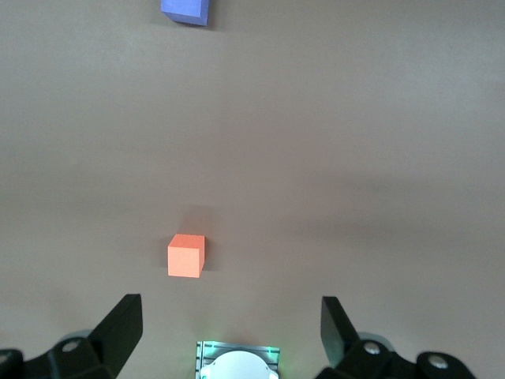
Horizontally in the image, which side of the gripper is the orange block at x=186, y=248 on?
left
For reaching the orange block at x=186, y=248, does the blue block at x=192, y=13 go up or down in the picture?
down
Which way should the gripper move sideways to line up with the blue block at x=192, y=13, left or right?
left
